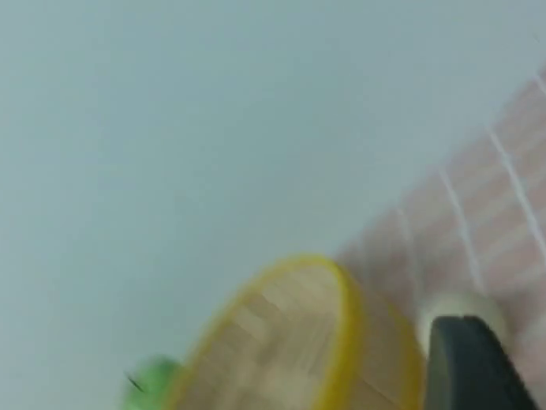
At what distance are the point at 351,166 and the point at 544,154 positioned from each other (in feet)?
0.531

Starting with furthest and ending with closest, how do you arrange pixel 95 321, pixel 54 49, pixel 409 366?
1. pixel 95 321
2. pixel 54 49
3. pixel 409 366

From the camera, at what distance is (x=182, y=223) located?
24.55 inches

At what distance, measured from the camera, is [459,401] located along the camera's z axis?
89 mm

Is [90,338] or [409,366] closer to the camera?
[409,366]

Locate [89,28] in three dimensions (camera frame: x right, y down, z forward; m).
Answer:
(-0.139, -0.134, 0.539)

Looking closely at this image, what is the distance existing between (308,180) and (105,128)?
0.173m

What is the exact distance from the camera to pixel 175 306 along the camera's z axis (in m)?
0.666

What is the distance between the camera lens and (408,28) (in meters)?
0.542

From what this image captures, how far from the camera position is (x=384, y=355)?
1.436 ft

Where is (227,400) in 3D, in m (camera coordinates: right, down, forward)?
(-0.038, 0.161, 0.594)

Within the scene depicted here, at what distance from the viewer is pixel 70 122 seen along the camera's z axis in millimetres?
576

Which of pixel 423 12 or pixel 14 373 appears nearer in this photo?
pixel 423 12

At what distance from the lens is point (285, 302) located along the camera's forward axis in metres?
0.585

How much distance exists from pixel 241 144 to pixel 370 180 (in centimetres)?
11.3

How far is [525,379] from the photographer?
0.388 meters

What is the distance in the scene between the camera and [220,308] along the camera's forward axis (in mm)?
664

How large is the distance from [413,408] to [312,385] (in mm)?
112

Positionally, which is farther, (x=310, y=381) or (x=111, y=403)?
(x=111, y=403)

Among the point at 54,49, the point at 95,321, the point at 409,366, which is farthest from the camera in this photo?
the point at 95,321

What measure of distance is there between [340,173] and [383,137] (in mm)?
46

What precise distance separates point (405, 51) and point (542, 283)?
0.218 metres

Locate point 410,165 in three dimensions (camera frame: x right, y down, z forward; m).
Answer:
(0.114, -0.033, 0.598)
